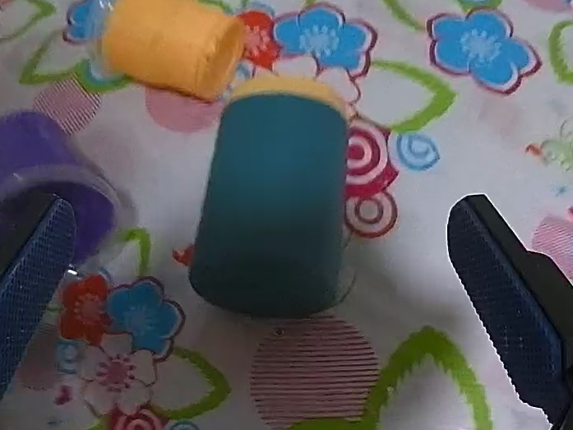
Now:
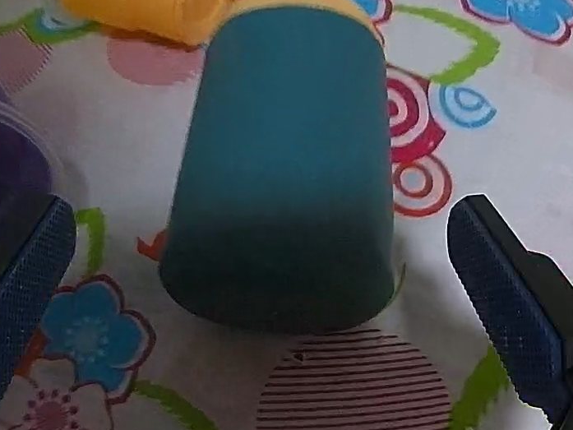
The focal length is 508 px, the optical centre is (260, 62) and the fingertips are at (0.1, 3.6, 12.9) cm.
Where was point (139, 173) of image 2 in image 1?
[174, 202]
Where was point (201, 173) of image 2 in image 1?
[217, 211]
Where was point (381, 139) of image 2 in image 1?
[333, 192]
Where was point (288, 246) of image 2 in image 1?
[265, 265]
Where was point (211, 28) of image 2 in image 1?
[226, 83]
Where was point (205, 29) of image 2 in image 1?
[221, 84]
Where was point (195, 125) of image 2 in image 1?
[214, 170]
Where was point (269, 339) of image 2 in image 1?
[259, 321]
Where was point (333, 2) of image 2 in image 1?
[308, 88]
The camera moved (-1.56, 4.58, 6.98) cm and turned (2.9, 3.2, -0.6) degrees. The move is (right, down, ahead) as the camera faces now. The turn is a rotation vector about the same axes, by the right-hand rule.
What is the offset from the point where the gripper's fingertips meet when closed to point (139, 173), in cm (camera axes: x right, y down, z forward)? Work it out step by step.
Match in image 1: (174, 202)
Lens distortion: small
Corrected for the turn = (174, 202) rotated by (-2.9, -3.2, 0.6) degrees = (141, 231)
Parallax in y = 231 - 173 = 58 px
Pixels from centre = 231 - 62 = 169 px
Depth = (focal length × move down - pixels from centre × move ahead) / parallax = (508 × 4.58 - 169 × 6.98) / 58 = (2326.64 - 1179.62) / 58 = 1147.02 / 58 = 19.8 cm
Right of the camera ≈ -4.9 cm
Down from the camera ≈ 4.5 cm
Offset = (right, down, depth) - fingertips = (-4.9, 4.5, 19.8) - (0.1, 3.6, 12.9) = (-5.0, 0.9, 6.9) cm
Between the fingers? no
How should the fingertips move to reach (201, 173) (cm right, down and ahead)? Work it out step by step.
Match in image 1: (217, 211)
Lens distortion: too large to triangulate
Depth by eye ≈ 13.6 cm
Right of the camera = (x - centre x) × depth / focal length = (201 - 260) × 13.6 / 508 = -1.6 cm
Down from the camera = (y - centre y) × depth / focal length = (173 - 62) × 13.6 / 508 = 3.0 cm
Offset = (right, down, depth) - fingertips = (-1.6, 3.0, 13.6) - (0.1, 3.6, 12.9) = (-1.7, -0.6, 0.7) cm
Between the fingers? maybe
